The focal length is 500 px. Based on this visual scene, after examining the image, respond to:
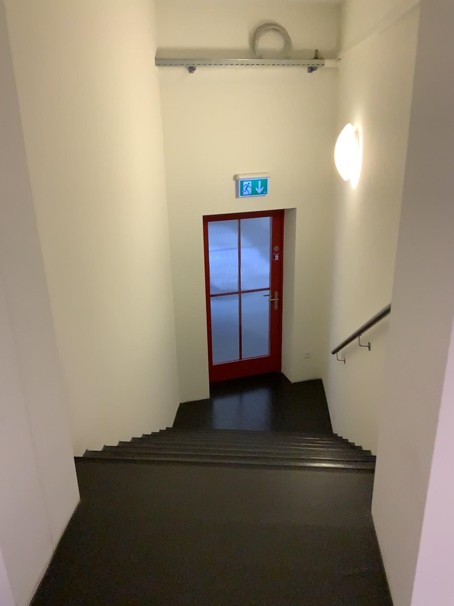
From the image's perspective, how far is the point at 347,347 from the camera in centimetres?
398

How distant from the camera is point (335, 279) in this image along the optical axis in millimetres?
4742

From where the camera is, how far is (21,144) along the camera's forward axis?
1.61m

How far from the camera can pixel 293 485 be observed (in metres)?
2.23

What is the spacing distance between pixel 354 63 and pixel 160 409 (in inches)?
130

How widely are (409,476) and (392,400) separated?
9.7 inches

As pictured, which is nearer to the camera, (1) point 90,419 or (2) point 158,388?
(1) point 90,419

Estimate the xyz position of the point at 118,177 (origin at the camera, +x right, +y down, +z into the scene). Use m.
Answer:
(-0.70, -0.77, 3.26)

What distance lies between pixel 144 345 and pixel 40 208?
1.89m

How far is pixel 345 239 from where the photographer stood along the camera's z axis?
4.30 meters

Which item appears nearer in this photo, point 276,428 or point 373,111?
point 373,111

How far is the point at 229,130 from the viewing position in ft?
15.9

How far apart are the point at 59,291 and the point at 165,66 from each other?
289 cm

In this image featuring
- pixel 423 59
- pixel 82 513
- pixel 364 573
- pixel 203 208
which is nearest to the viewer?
pixel 423 59

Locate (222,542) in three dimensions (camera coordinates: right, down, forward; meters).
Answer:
(-0.01, 0.94, 1.94)

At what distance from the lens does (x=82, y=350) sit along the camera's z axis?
273 centimetres

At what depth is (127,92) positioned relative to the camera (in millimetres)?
3465

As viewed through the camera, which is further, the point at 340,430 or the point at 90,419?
the point at 340,430

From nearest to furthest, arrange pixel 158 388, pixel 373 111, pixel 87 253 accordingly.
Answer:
pixel 87 253
pixel 373 111
pixel 158 388

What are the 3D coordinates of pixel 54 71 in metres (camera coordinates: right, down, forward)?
(-0.78, -1.03, 2.30)

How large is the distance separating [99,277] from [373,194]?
5.74 ft

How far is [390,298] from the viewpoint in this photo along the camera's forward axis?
2125 mm

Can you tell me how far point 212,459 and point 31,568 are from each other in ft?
3.28
